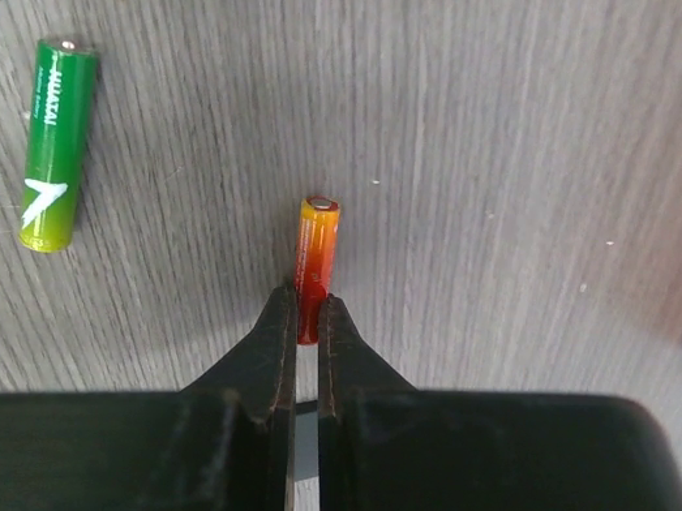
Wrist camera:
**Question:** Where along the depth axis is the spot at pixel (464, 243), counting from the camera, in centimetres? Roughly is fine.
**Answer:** 17 cm

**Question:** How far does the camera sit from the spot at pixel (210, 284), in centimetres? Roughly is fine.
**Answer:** 14 cm

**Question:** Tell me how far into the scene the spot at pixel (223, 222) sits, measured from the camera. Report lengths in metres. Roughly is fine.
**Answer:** 0.13 m

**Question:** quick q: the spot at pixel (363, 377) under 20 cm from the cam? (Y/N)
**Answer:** Y

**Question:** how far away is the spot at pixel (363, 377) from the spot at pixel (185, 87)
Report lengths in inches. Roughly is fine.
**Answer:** 3 in

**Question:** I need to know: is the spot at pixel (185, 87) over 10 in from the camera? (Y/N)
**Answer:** N

